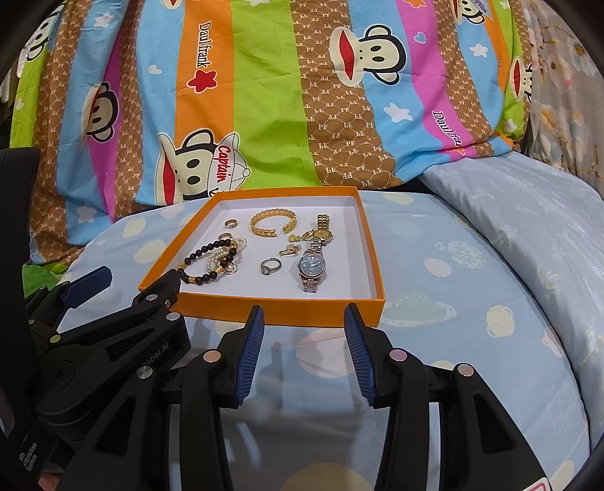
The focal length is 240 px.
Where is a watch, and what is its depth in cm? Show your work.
Position in the image: (311, 264)
Endpoints: (298, 268), (325, 263)
Size in pixels = sqrt((325 - 298)**2 + (268 - 263)**2) = 27 px
True size ~ 2.4 cm
Distance = focal length * true size / size in pixels = 240 * 2.4 / 27 = 21.3 cm
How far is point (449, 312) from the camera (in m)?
0.166
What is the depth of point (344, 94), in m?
0.413
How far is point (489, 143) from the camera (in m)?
0.431
